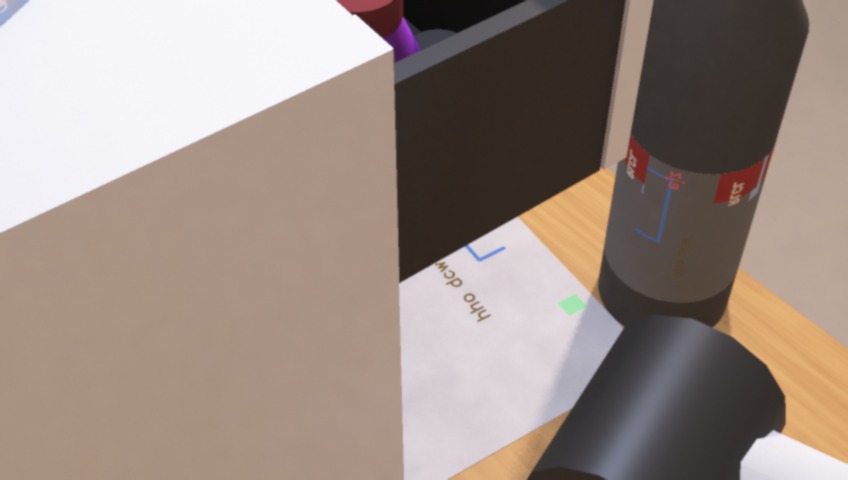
The depth of the spot at pixel (x=661, y=301) is 0.77 m.
The depth of the spot at pixel (x=197, y=432) is 0.37 m.
The depth of the spot at pixel (x=251, y=189) is 0.32 m.
The depth of the spot at pixel (x=436, y=237) is 0.44 m.
The depth of the spot at pixel (x=650, y=233) is 0.73 m.
The depth of the spot at pixel (x=754, y=234) is 1.81 m.
